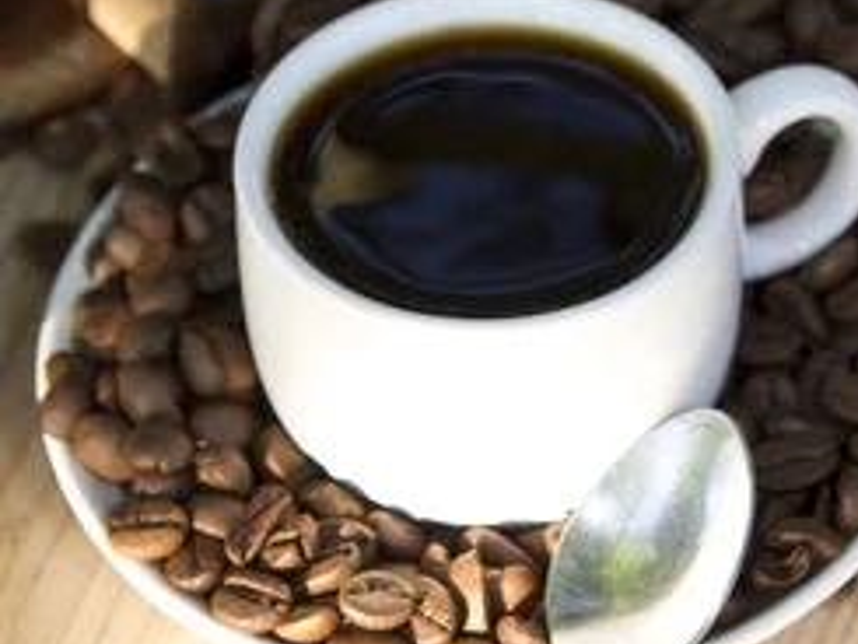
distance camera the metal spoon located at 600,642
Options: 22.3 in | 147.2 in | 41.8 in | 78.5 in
22.3 in
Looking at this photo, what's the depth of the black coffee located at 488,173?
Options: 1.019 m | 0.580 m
0.580 m
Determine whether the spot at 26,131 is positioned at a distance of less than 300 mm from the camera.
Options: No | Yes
No
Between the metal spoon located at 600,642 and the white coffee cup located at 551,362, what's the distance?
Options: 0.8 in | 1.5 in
1.5 in
